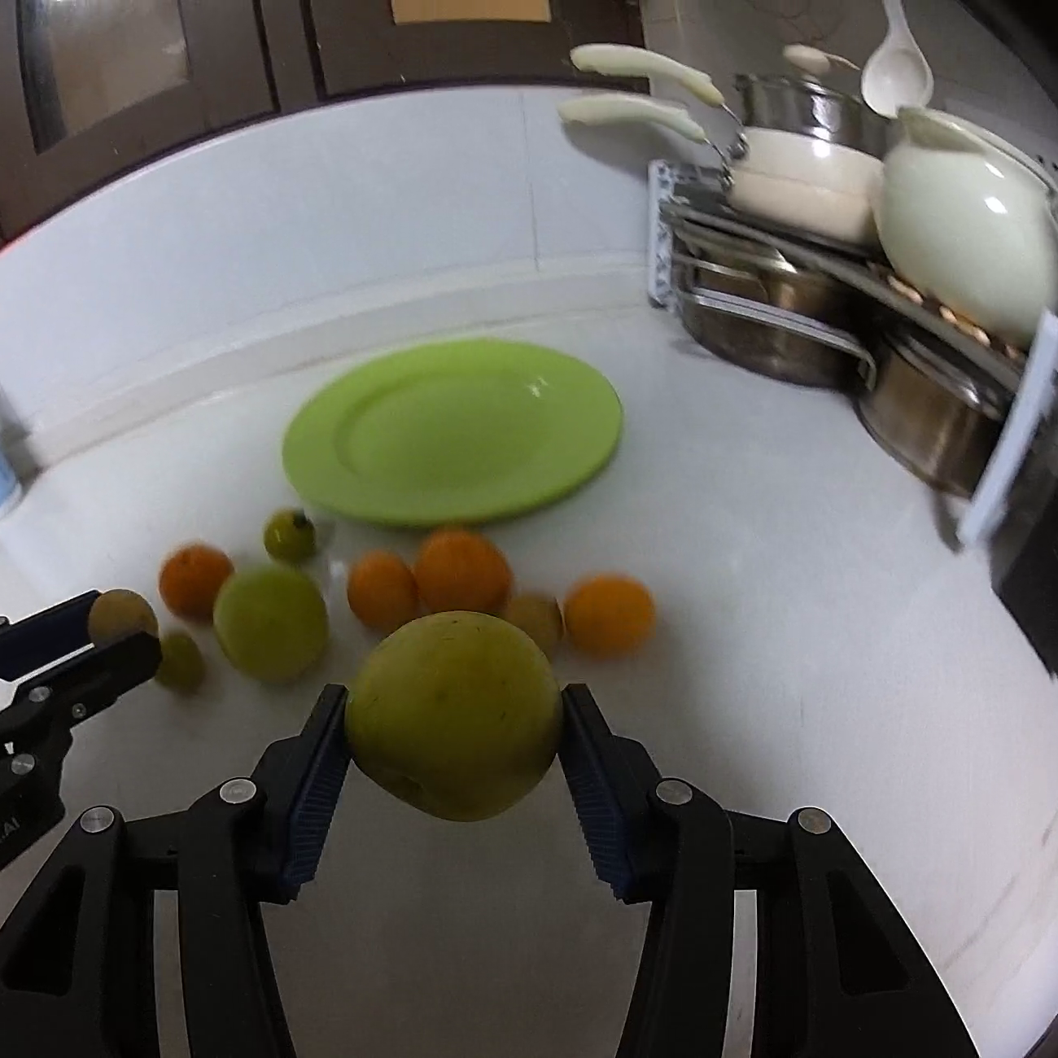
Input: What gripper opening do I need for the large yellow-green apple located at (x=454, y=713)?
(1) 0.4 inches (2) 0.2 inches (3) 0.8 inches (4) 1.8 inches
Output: 4
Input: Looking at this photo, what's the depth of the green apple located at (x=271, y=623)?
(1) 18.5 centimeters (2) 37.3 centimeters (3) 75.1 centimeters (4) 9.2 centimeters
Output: 1
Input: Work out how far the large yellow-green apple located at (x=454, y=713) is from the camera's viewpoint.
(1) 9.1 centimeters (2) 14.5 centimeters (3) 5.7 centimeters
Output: 1
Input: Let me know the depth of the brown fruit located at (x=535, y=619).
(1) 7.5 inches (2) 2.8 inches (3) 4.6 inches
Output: 1
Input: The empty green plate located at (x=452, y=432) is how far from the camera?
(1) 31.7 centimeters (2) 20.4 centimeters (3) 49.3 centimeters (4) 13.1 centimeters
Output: 1
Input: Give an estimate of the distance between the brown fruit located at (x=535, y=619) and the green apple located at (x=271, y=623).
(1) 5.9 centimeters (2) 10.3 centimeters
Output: 2
